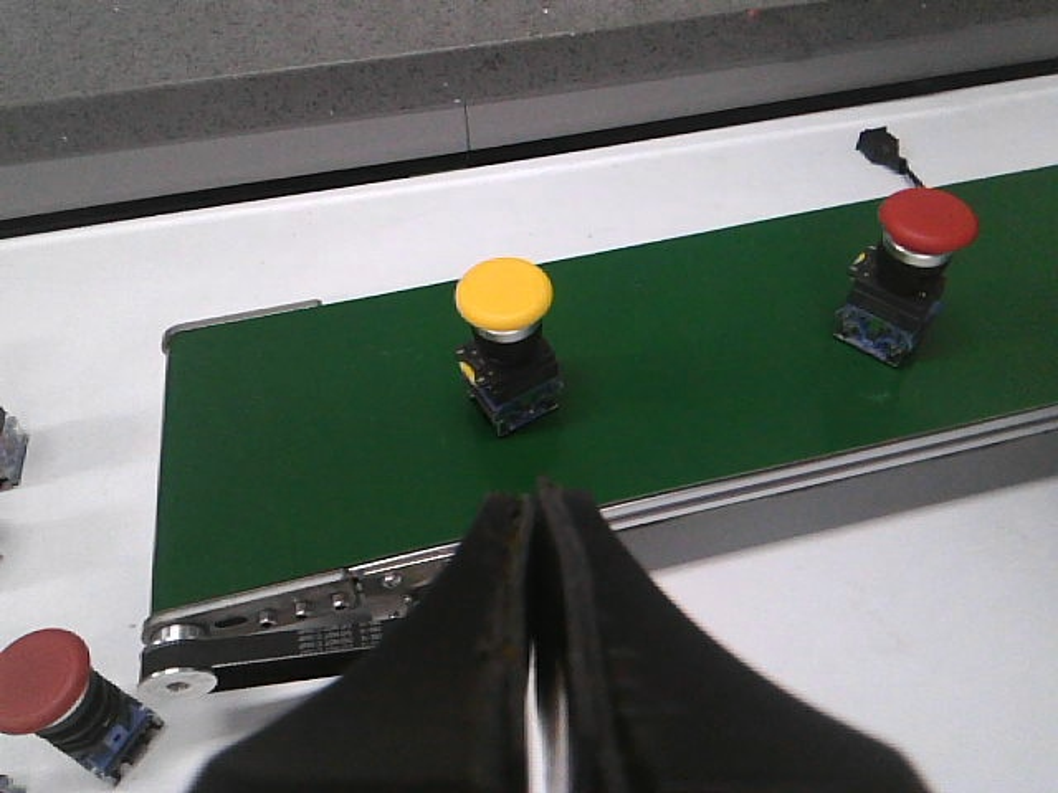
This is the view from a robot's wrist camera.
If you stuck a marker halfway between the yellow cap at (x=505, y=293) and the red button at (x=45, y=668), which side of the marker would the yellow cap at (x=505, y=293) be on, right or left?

right

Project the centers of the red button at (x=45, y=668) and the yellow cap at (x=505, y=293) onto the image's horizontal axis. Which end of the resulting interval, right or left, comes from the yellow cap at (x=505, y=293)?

right

